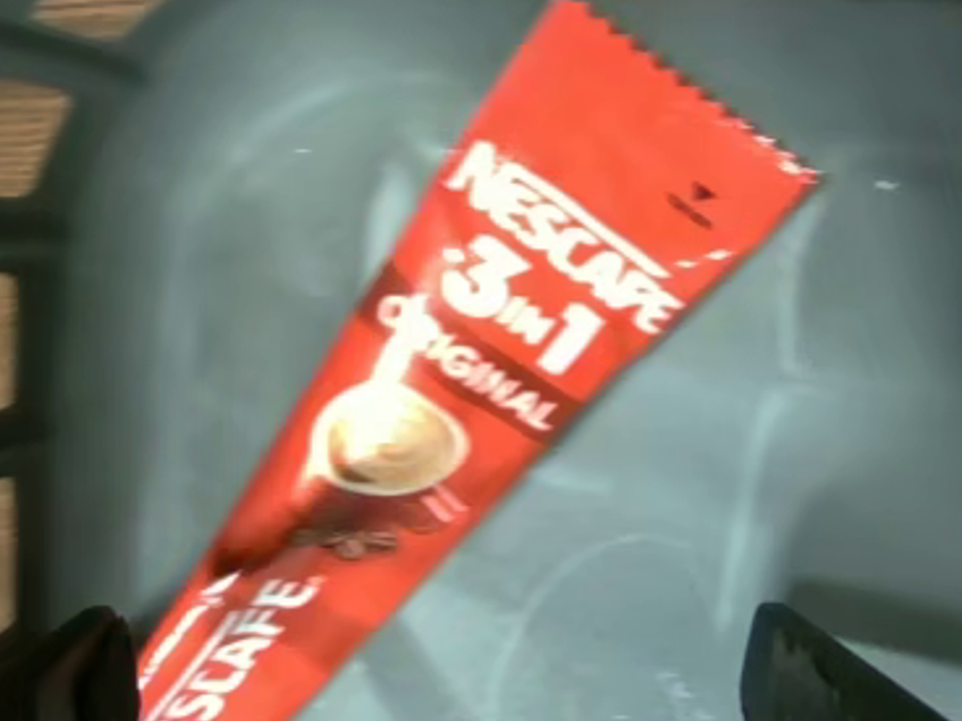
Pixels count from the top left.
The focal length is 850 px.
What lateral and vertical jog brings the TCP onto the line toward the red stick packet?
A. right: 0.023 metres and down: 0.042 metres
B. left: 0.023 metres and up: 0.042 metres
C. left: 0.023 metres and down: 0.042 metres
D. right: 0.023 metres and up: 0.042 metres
D
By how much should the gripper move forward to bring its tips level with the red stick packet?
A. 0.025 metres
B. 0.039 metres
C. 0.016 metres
B
